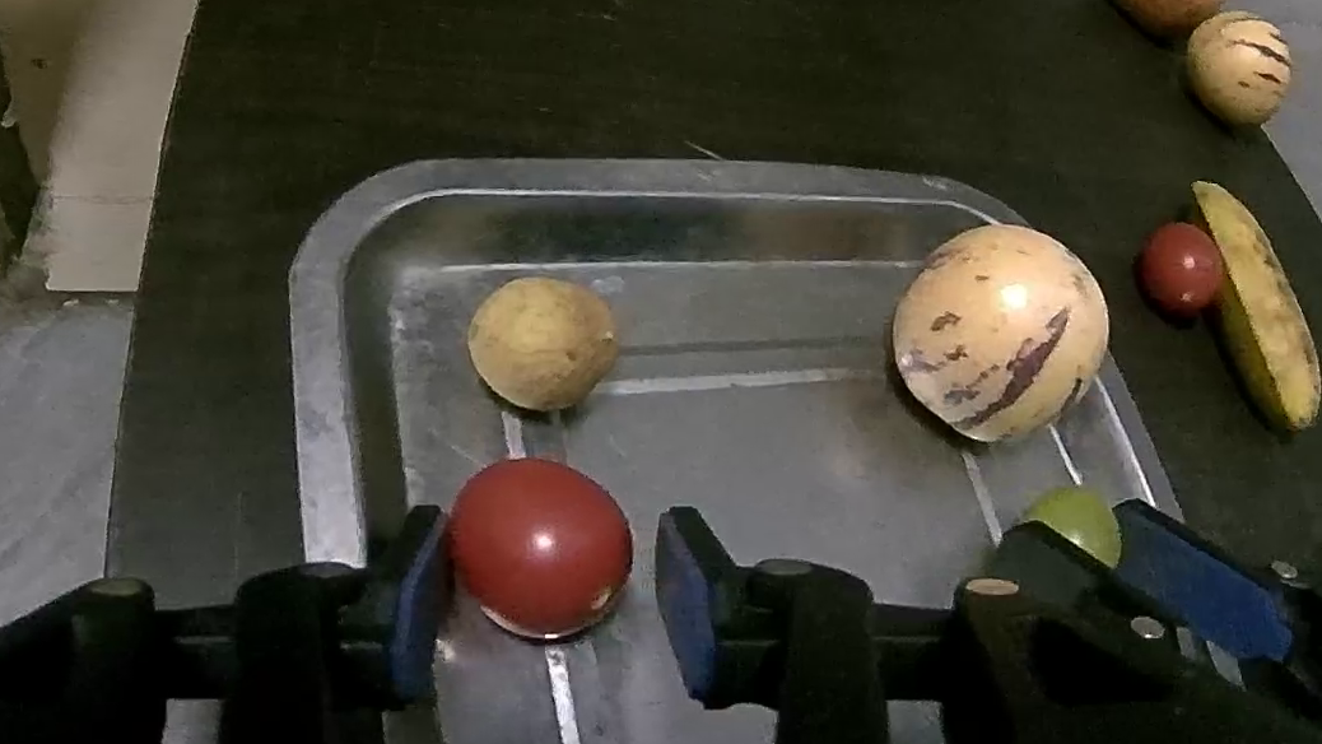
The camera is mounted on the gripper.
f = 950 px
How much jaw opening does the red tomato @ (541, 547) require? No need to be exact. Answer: 0.03 m
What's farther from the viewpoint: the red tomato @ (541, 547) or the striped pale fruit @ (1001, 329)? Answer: The striped pale fruit
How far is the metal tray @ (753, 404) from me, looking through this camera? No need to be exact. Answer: 0.21 m
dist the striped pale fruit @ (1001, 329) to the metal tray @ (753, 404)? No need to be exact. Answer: 0.06 m
